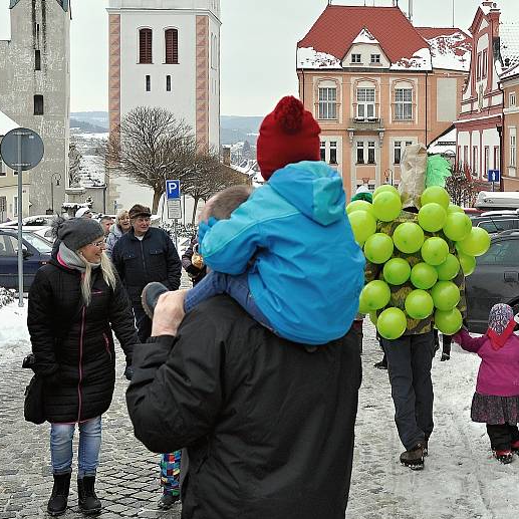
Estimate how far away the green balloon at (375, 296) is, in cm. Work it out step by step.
Endpoints: (375, 280), (375, 311)
Real size: about 23.7 cm
Size in the image = 311 - 280 = 31 px
Focal length: about 1030 px
Distance from the camera = focal length * real size / size in the image = 1030 * 23.7 / 31 = 787.5 cm
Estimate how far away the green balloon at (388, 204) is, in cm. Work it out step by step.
Endpoints: (387, 191), (387, 222)
Real size: about 24.0 cm
Size in the image = 222 - 191 = 31 px
Distance from the camera = focal length * real size / size in the image = 1030 * 24.0 / 31 = 797.4 cm
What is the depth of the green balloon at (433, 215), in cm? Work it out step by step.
Endpoints: (432, 202), (432, 232)
Real size: about 23.1 cm
Size in the image = 232 - 202 = 30 px
Distance from the camera = focal length * real size / size in the image = 1030 * 23.1 / 30 = 793.1 cm
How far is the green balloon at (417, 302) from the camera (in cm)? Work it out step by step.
Endpoints: (419, 289), (419, 319)
Real size: about 23.1 cm
Size in the image = 319 - 289 = 30 px
Distance from the camera = focal length * real size / size in the image = 1030 * 23.1 / 30 = 793.1 cm
